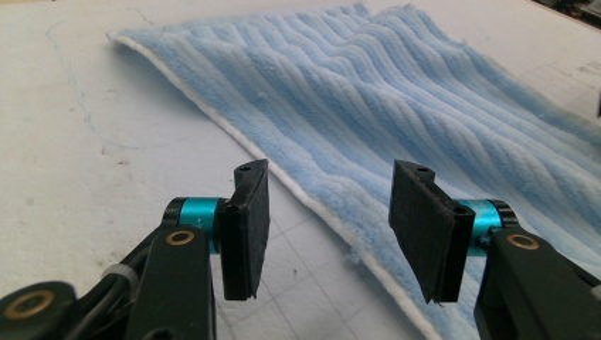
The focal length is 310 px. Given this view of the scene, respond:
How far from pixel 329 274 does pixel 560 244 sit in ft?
0.443

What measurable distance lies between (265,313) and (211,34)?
22.2 centimetres

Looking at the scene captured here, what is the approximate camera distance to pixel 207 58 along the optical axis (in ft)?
0.674

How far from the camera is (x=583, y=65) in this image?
0.345m

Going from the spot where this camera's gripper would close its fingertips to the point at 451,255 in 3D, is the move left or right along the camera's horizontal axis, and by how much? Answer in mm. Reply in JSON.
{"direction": "right", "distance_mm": 26}

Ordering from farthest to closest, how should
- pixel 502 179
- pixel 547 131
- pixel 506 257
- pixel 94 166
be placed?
pixel 547 131
pixel 502 179
pixel 94 166
pixel 506 257

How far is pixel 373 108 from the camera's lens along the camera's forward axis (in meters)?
0.200

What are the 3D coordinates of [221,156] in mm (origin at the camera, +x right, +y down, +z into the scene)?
(-45, -8, 176)

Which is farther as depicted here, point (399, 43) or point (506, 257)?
point (399, 43)

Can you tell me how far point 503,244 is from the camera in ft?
0.212

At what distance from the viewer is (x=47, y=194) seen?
0.144 m

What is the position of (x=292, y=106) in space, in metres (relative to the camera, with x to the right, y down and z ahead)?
(-0.005, -0.042, 0.203)

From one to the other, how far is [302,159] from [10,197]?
0.465 feet

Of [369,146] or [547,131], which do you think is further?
[547,131]

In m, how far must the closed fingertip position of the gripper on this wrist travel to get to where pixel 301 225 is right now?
0.046

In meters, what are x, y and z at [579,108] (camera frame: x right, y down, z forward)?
(0.253, -0.056, 0.278)

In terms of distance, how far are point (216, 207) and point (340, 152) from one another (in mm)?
124

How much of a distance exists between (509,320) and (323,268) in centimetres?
8.4

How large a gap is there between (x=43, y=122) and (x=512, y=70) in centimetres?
39.3

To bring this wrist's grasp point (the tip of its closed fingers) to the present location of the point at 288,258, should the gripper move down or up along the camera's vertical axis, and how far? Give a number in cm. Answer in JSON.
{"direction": "down", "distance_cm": 3.3}

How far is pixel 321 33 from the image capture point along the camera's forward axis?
291 millimetres

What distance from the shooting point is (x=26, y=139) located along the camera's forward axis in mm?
163

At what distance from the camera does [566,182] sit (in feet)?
0.599

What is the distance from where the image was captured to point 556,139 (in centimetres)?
23.2

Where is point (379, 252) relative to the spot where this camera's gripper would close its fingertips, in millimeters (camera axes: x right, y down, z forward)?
(28, 32, 32)

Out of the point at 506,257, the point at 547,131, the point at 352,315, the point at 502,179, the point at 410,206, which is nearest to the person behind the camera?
the point at 506,257

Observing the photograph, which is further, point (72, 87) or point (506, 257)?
point (72, 87)
